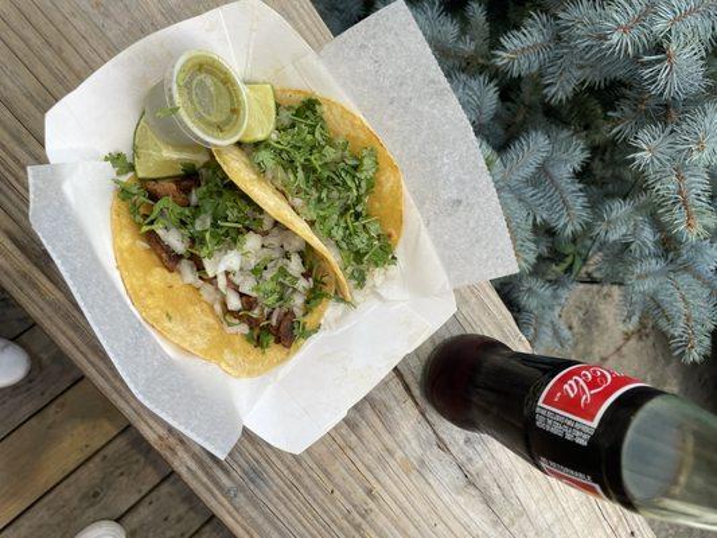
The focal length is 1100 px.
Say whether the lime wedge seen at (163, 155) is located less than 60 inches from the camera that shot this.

Yes.

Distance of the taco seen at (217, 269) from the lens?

Roughly 24.8 inches.

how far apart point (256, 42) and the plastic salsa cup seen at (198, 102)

2.5 inches

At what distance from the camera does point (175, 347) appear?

It's about 23.7 inches away.

